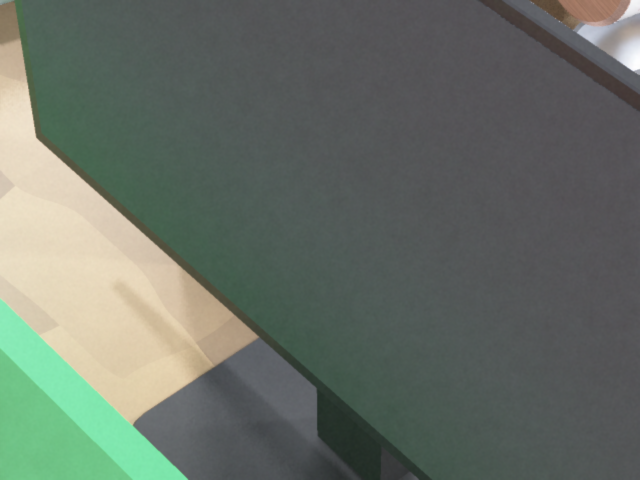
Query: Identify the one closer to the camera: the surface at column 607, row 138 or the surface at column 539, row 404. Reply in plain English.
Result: the surface at column 607, row 138
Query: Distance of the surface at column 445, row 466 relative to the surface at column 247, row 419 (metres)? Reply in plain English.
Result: Close to 0.178 meters.
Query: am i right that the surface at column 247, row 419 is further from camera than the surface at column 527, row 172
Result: yes
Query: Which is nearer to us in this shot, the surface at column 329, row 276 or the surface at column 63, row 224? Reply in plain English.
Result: The surface at column 329, row 276 is closest.
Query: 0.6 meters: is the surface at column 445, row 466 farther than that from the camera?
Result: yes
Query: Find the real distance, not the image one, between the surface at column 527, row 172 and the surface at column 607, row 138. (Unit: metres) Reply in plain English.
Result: Around 0.062 meters.
